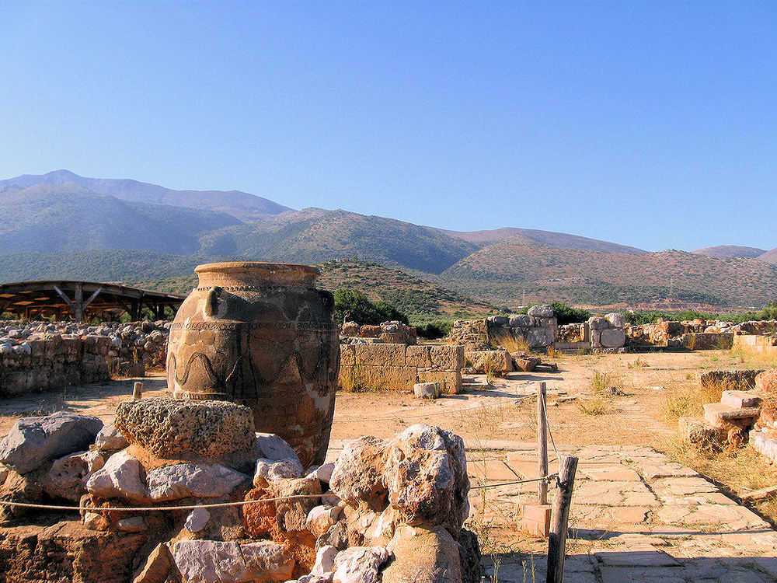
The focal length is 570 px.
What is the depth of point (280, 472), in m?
2.723
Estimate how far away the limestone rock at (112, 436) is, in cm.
301.4
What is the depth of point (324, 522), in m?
2.482
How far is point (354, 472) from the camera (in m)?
2.422
